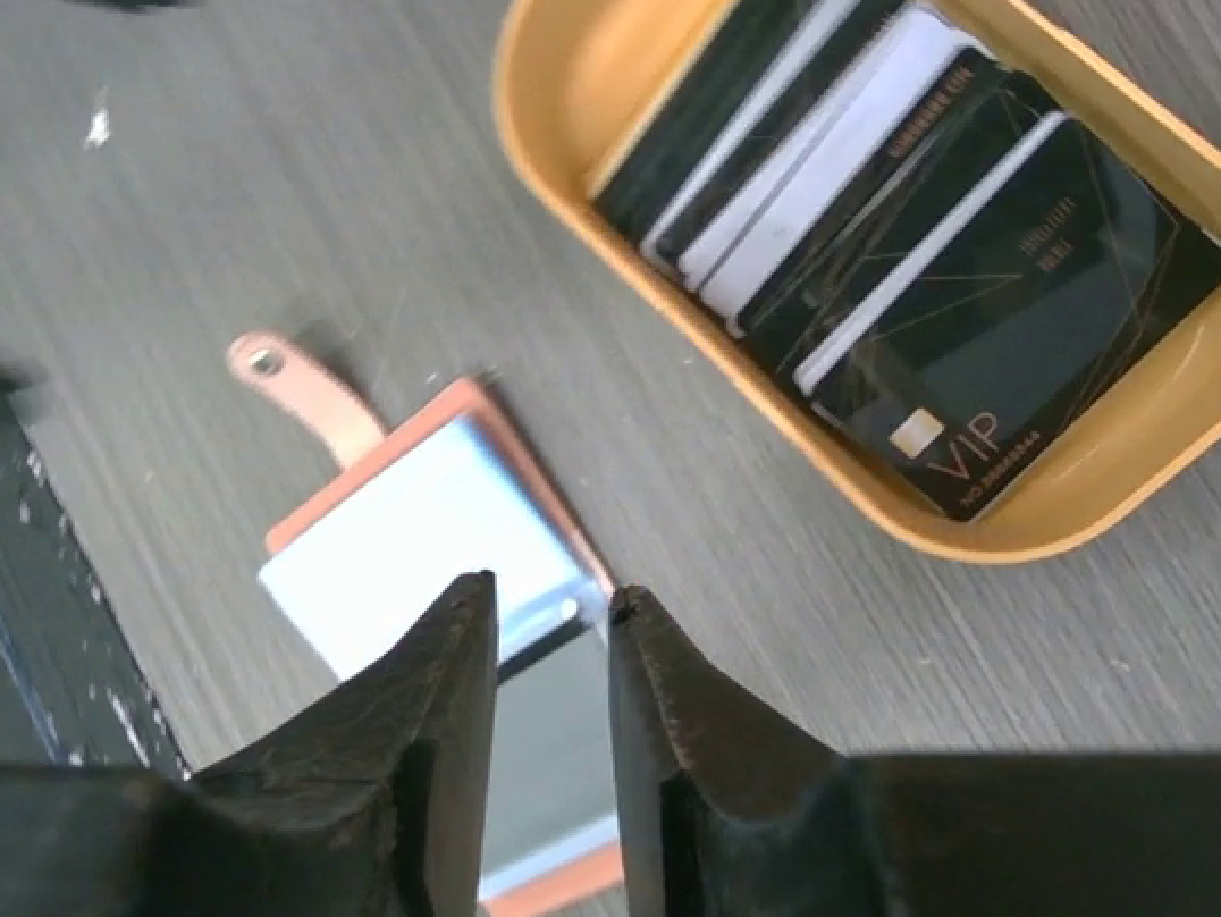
> How much distance separates the camera from the black VIP card at (x=1079, y=266)?
roughly 22.5 cm
> teleop here, will the black VIP card at (x=1079, y=266) fit between the pads at 10 cm open? Reply YES or NO.
YES
